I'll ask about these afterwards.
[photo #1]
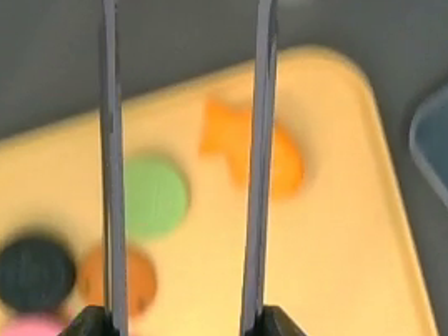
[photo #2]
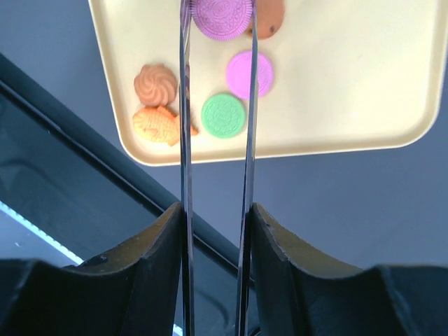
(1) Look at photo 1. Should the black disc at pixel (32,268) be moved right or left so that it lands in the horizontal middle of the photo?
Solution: Right
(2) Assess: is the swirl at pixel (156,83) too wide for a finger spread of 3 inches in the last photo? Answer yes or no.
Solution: No
